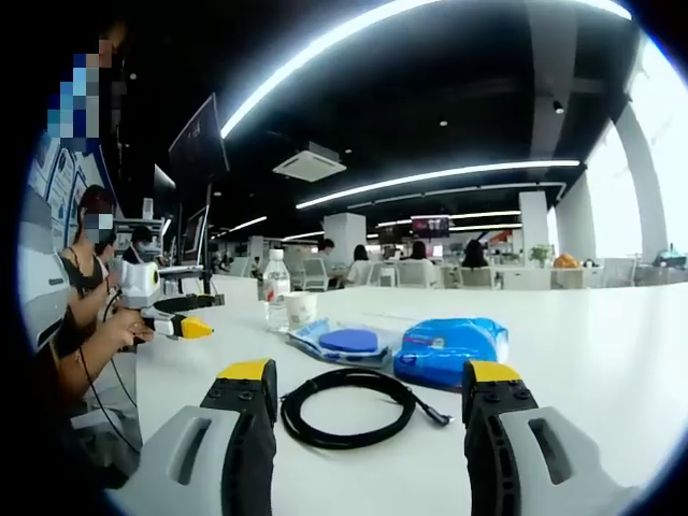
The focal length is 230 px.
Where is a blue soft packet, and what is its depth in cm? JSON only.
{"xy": [438, 344], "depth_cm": 26.3}
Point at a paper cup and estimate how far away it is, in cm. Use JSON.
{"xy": [302, 303], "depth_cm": 43.5}
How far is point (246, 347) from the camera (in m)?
0.352
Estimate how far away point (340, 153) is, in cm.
361.7
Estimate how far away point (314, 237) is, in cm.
538.2
